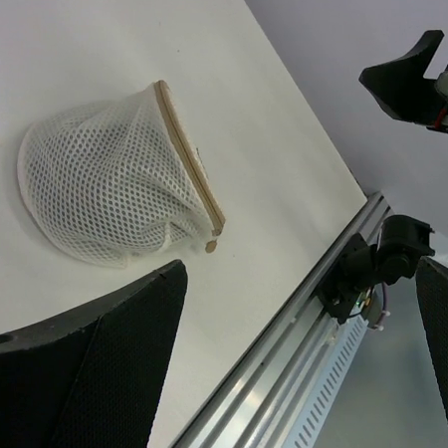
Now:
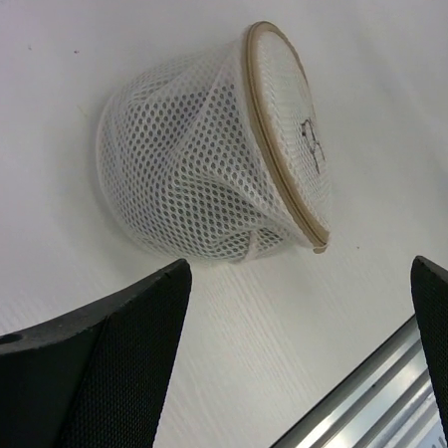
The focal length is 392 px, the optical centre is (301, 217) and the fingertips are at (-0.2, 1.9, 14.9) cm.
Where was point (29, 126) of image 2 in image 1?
out of view
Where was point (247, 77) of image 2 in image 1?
[165, 109]
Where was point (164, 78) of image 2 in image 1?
[85, 115]
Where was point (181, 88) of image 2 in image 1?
[106, 120]
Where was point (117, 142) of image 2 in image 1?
[52, 158]
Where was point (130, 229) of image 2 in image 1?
[58, 230]
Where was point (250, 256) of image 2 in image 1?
[166, 245]
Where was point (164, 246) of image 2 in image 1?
[96, 239]
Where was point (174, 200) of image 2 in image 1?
[112, 195]
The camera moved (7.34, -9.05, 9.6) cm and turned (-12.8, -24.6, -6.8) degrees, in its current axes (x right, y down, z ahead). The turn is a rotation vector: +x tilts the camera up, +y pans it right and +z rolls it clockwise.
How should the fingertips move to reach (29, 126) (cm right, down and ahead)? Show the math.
Match in image 1: out of view, so can't triangulate
Estimated depth: about 27.2 cm
Right of the camera: about -19.2 cm
Down from the camera: about -6.4 cm
From the fingertips = (right, down, depth) - fingertips = (-19.2, -6.4, 27.2) - (-0.2, 1.9, 14.9) = (-19.0, -8.3, 12.3) cm
Between the fingers? no
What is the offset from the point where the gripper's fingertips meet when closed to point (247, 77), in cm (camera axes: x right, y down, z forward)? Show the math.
Match in image 1: (165, 109)
Lens distortion: small
Without the rotation = (165, 109) rotated by (12.8, 24.6, 6.8) degrees = (354, 7)
Disparity in x = 354 - 247 = 107 px
Pixels from centre = 354 - 301 = 53 px
Depth = (focal length * move right - pixels from centre * move ahead) / disparity = (392 * 7.34 - 53 * 9.6) / 107 = (2877.28 - 508.8) / 107 = 2368.48 / 107 = 22.1 cm
Right of the camera = (x - centre x) * depth / focal length = (247 - 301) * 22.1 / 392 = -3.0 cm
Down from the camera = (y - centre y) * depth / focal length = (77 - 217) * 22.1 / 392 = -7.9 cm
From the fingertips = (right, down, depth) - fingertips = (-3.0, -7.9, 22.1) - (-0.2, 1.9, 14.9) = (-2.8, -9.8, 7.2) cm
Between the fingers? no
